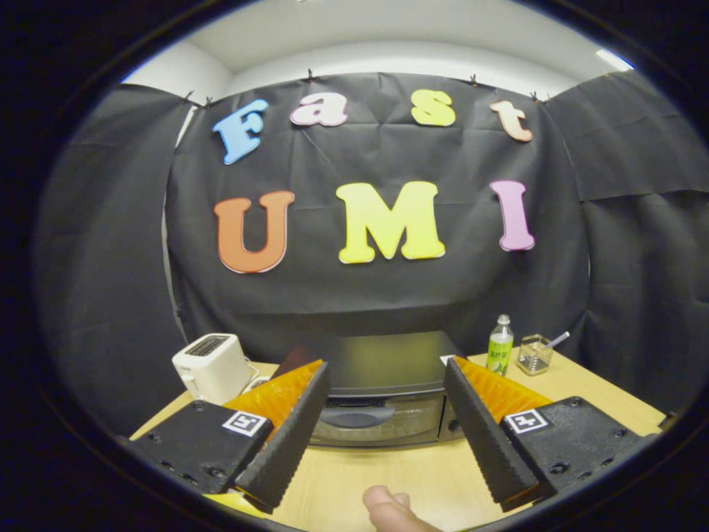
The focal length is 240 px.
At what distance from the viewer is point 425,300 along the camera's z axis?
0.70m

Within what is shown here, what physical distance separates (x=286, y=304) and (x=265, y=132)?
0.76m

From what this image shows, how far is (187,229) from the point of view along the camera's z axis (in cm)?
73.3

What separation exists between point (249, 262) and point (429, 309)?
0.59 m

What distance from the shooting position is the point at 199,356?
0.42m

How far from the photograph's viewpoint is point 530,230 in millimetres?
707

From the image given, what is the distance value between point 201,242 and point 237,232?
0.523 feet

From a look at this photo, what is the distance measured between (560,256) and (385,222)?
2.359 feet

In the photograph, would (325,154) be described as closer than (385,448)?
No

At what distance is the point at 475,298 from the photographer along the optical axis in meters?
0.70

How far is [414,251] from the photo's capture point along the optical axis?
0.73m

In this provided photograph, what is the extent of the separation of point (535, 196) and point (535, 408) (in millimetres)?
984

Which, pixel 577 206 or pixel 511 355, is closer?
pixel 511 355

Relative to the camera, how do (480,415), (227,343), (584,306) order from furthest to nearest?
(584,306) > (227,343) > (480,415)

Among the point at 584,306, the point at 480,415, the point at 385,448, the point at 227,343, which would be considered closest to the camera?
the point at 480,415

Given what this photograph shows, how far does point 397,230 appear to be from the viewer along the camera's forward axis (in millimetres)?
740

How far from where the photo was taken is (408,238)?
2.411 feet

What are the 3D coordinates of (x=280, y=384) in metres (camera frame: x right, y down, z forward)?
(-0.042, 0.071, 0.110)

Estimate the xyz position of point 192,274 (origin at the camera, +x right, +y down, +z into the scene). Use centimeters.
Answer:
(-59.8, 2.7, 74.0)

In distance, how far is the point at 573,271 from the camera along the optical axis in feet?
2.26

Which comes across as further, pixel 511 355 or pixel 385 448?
pixel 511 355

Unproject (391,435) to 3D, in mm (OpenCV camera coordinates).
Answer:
(45, 298, 280)

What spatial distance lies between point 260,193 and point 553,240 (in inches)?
43.83
